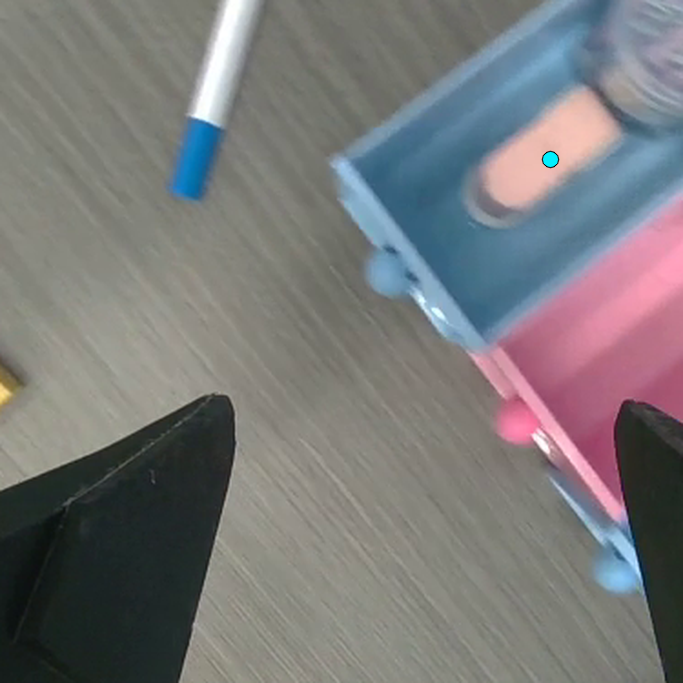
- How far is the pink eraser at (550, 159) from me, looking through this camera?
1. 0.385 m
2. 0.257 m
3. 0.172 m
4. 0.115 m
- 2
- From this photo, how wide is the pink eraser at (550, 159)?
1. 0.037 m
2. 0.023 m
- 2
